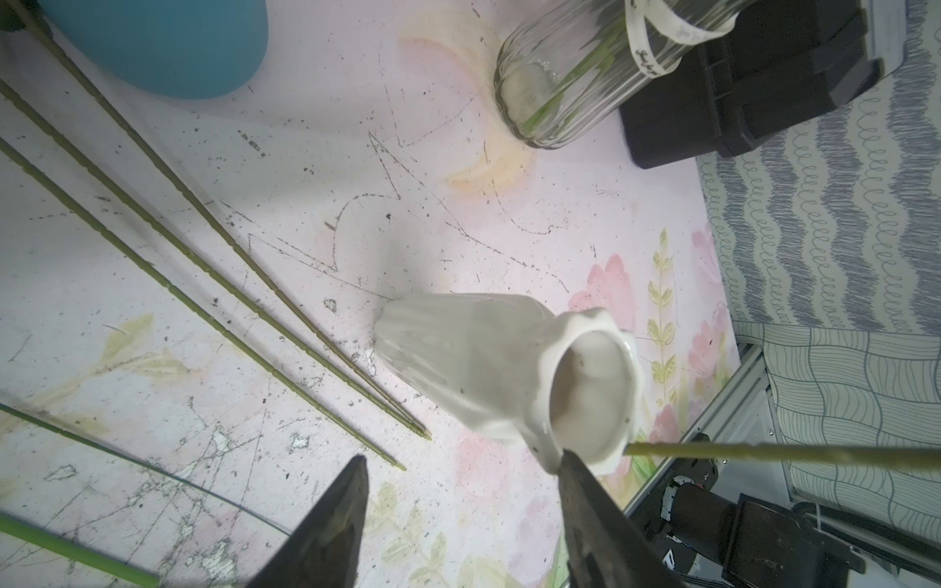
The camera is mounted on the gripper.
- For the blue vase and the pink rose at (x=609, y=292) to be equally far from the camera by moving only the blue vase, should the blue vase go toward the camera or away from the camera?
= away from the camera
- Facing the same way as the lens, would the leaf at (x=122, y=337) be off to your left or right?
= left
- Viewing this image upside down (turned, not mirrored), which side of the leaf is the pink rose at (x=609, y=292) on, right or left?
= left
- Relative to the blue vase, does the pink rose at (x=609, y=292) belong to the foreground or the background of the shot?
= the background
- To stop the blue vase from being pushed sideways into the pink rose at (x=609, y=292), which side of the blue vase should a stopper go on, left or right, as the camera sees it?
= right
- In pixel coordinates where y counts downward from the top row, which of the blue vase or the leaf has the larger y value?
= the leaf
